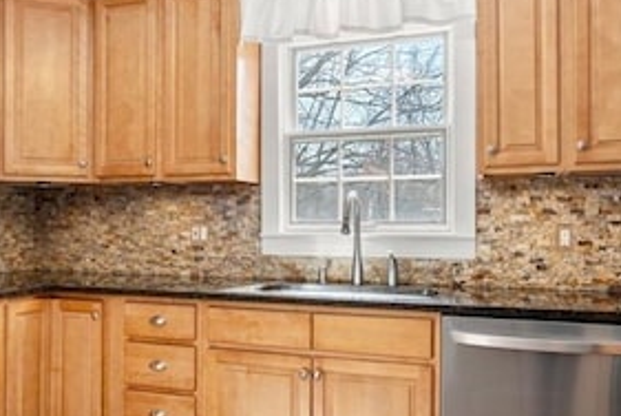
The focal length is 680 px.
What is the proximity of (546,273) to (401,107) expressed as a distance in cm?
103

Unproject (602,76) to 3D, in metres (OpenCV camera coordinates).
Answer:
(1.12, -0.51, 2.77)

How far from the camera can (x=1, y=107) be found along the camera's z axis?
324cm

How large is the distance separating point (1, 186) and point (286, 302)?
1898mm

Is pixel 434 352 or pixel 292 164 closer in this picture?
pixel 434 352

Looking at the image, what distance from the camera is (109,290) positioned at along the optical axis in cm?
308

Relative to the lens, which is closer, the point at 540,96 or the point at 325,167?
the point at 540,96

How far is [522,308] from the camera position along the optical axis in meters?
2.51

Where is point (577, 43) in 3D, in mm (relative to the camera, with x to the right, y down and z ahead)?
(1039, -647, 2787)

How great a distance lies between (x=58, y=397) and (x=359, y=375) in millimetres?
1482

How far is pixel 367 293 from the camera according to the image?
9.93 feet

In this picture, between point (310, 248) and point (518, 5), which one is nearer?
point (518, 5)

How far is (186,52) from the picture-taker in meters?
3.35

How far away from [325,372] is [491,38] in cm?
153

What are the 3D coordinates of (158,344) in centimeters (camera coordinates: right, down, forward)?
(-70, 62, 302)

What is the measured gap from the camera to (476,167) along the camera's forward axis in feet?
9.99

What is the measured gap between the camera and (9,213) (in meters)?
3.71

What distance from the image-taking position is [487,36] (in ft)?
9.52

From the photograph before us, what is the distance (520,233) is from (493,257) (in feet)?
0.52

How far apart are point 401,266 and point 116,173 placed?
151 cm

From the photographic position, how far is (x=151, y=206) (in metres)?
3.72
